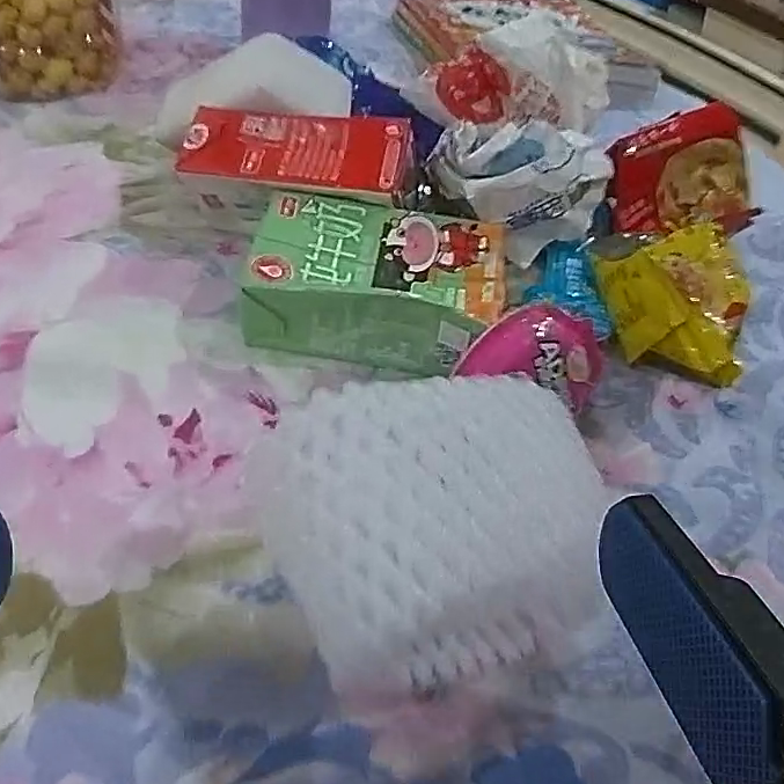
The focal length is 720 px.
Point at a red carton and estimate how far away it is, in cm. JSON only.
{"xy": [293, 147], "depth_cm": 25.6}
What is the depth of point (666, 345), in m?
0.22
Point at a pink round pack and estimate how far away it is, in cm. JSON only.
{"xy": [532, 343], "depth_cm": 20.4}
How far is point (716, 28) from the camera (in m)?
1.31
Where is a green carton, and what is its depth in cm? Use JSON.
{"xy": [368, 279], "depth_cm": 23.4}
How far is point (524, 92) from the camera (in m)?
0.28
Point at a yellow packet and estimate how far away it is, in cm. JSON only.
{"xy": [678, 297], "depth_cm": 20.9}
